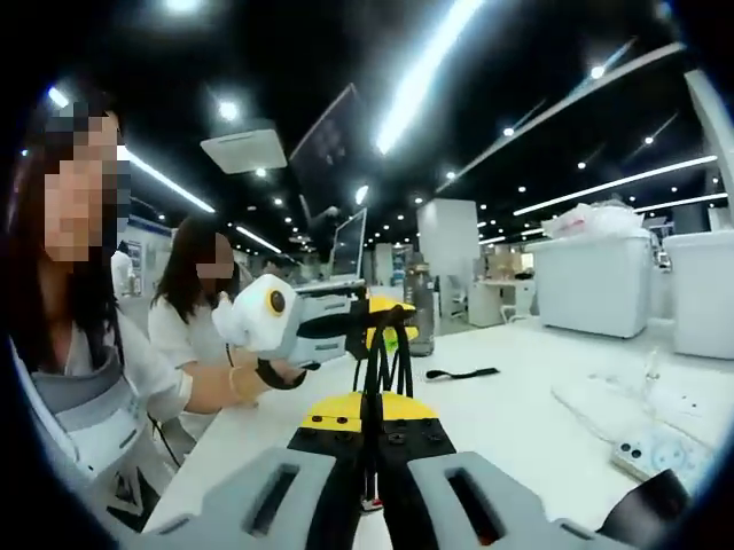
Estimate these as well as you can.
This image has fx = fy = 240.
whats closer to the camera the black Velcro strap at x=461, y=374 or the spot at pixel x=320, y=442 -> The spot at pixel x=320, y=442.
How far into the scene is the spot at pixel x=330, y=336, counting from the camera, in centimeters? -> 23.8 cm.
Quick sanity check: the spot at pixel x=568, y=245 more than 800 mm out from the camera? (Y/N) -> N.
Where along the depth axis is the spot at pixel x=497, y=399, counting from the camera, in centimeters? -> 30.2 cm.
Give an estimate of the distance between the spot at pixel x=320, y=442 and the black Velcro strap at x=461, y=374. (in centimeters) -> 41.5 cm.
